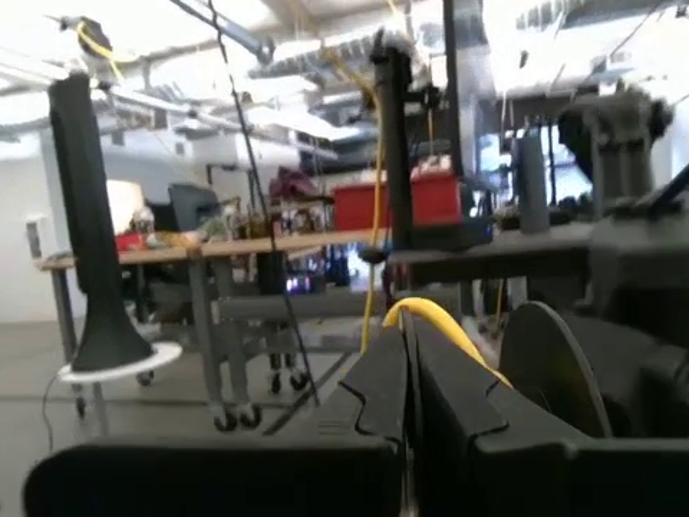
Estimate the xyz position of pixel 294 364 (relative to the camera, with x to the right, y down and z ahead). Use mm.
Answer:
(-311, 670, 2967)

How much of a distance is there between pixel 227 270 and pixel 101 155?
0.918 meters

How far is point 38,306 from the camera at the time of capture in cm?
520.5

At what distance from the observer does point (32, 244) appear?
5.185 meters

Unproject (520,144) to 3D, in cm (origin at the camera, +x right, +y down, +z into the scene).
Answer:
(39.1, -25.3, 101.3)

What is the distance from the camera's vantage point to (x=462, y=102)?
0.729m

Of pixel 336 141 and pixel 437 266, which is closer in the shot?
pixel 437 266

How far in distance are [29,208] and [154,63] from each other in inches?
84.08

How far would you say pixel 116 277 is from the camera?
161.8cm

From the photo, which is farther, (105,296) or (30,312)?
(30,312)

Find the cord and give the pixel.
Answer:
[438, 323]

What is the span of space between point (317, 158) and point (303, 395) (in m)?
3.305

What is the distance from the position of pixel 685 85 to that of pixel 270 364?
4946 mm

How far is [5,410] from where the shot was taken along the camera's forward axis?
3.066 metres

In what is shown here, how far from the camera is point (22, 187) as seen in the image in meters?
5.163

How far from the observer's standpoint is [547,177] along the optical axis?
1002mm

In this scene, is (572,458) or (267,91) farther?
(267,91)

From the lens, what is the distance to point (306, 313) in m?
2.264
